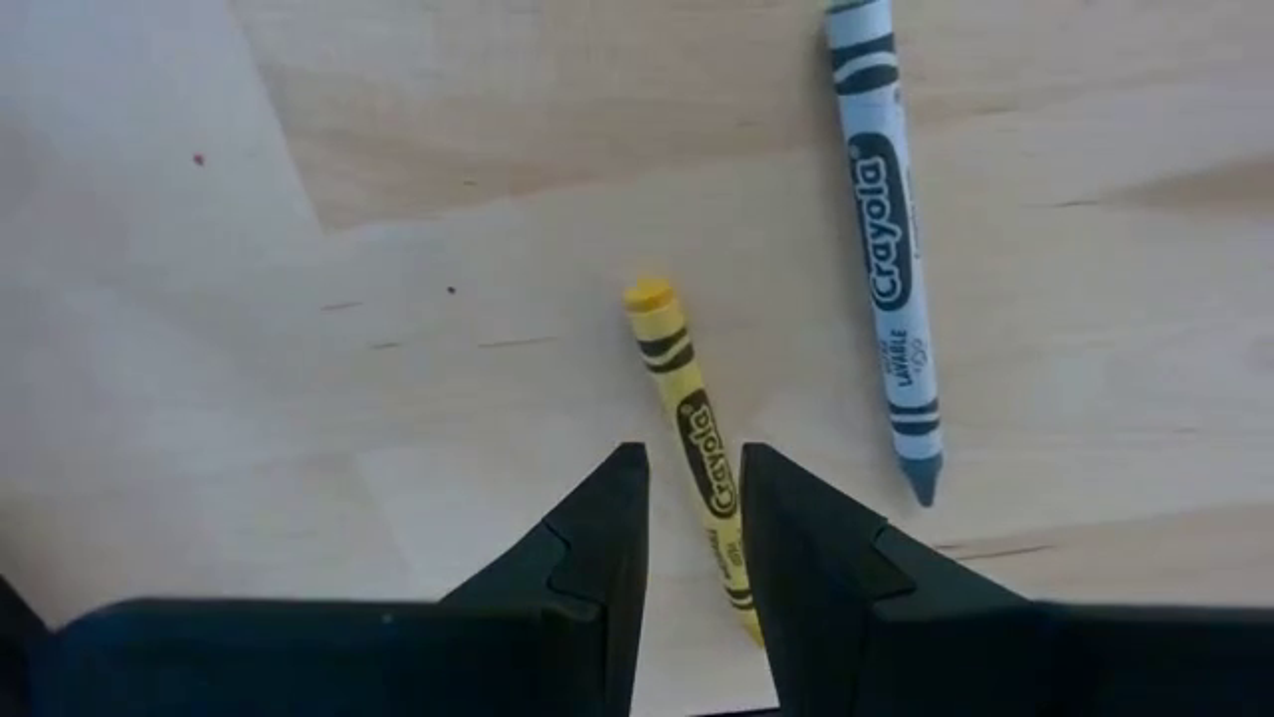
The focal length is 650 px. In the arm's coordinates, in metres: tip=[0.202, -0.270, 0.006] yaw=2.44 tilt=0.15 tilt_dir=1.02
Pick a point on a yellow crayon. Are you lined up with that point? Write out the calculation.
Yellow crayon: at (651, 305)
Where the gripper would land: (693, 431)
Gap right in the image ≈ -0.008 m
Gap up in the image ≈ 0.025 m
Image right, in the arm's axes = (cos(yaw), sin(yaw)) = (cos(2.44), sin(2.44)) = (-0.764, 0.645)
Image up, in the arm's axes = (-sin(yaw), cos(yaw)) = (-0.645, -0.764)
Move = gap right × image right + gap up × image up = -0.008 × (-0.764, 0.645) + 0.025 × (-0.645, -0.764) = (-0.010, -0.024) m
Target = tip + move = (0.202, -0.270) + (-0.010, -0.024) = (0.192, -0.294) m
Length of the move = √((-0.010)² + (-0.024)²) = 0.026 m
Lined up (within 0.02 m)? 0.026 ≥ 0.02, so no
